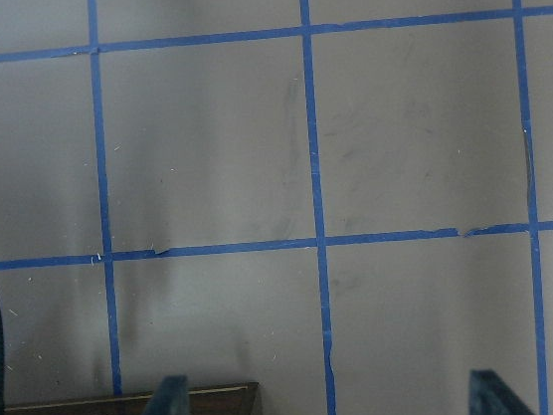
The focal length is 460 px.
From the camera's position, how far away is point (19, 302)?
0.538 meters

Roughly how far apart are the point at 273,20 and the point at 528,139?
317mm

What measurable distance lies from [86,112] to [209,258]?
0.218m

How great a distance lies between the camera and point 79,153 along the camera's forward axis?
1.762 feet

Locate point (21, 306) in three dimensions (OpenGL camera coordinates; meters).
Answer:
(-0.294, -0.114, -0.538)

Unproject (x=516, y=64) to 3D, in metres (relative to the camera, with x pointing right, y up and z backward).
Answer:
(0.269, 0.161, -0.511)

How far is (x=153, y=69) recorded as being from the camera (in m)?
0.534

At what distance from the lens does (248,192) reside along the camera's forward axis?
526 mm

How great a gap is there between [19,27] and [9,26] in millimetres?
12

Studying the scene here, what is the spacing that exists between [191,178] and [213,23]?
178 millimetres

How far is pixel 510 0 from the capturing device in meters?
0.513

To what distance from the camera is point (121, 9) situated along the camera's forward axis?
0.537 m

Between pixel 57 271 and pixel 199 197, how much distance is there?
0.605 ft

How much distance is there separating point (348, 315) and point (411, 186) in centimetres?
16.2

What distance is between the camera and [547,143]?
0.508 m

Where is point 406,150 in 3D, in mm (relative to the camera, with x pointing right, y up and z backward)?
(146, 64, -517)

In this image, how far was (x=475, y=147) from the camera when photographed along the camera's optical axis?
0.513 meters

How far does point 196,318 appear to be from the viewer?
1.729ft
